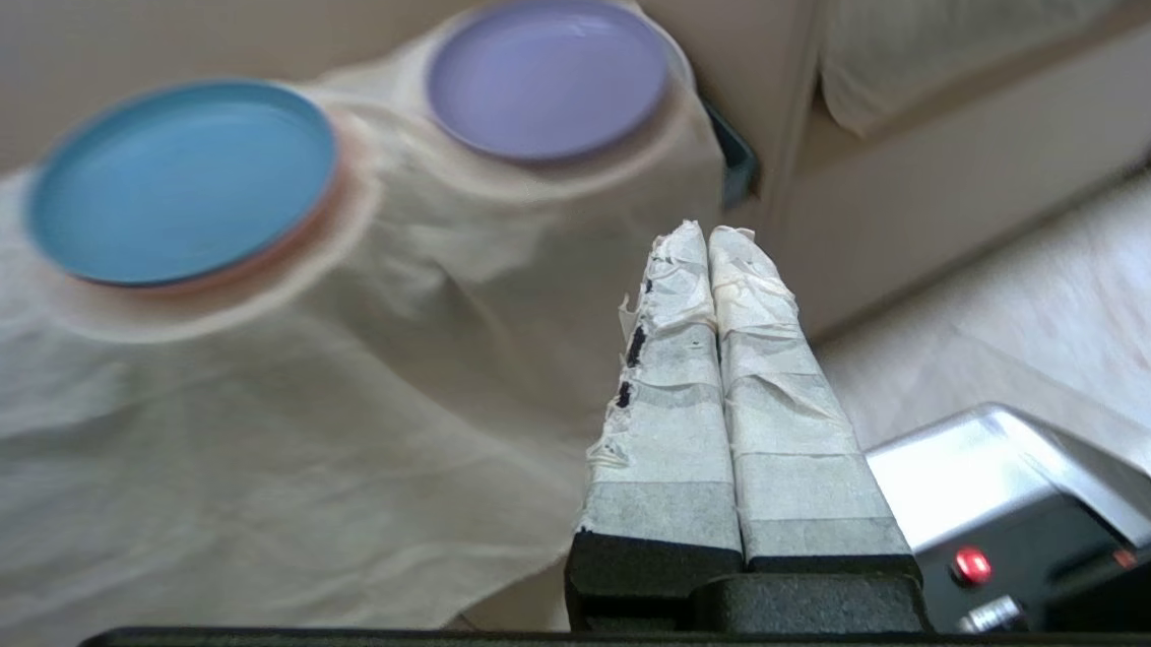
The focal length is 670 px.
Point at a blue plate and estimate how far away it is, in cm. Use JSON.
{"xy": [191, 173], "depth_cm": 47.9}
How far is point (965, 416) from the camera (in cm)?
64.6
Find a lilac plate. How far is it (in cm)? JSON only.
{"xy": [549, 71], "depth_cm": 56.0}
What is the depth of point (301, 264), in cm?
43.7
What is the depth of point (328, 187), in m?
0.46
